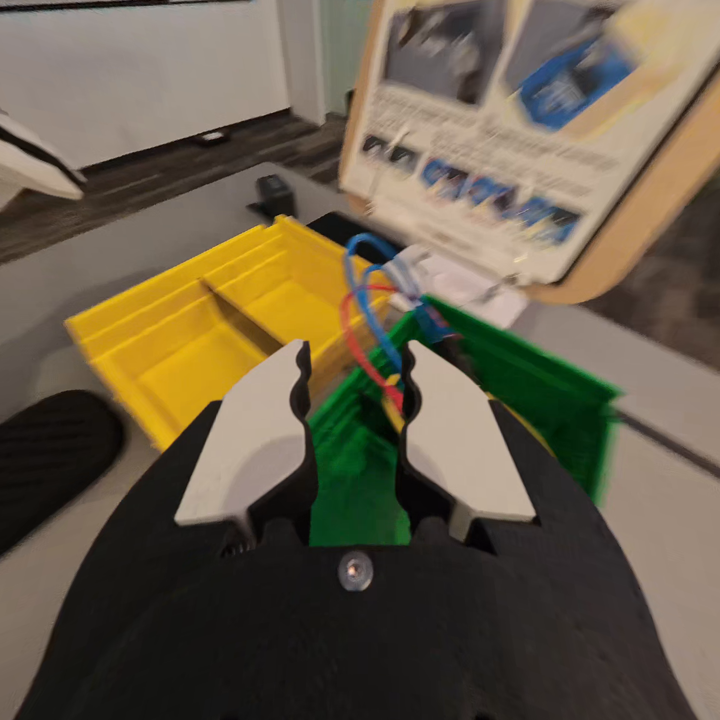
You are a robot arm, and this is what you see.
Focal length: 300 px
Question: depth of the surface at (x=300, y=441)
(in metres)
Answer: 0.079 metres

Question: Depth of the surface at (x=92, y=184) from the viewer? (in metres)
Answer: 2.067 metres

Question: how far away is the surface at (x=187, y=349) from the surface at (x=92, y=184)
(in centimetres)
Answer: 258.6 centimetres

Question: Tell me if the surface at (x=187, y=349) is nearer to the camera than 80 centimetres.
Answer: yes

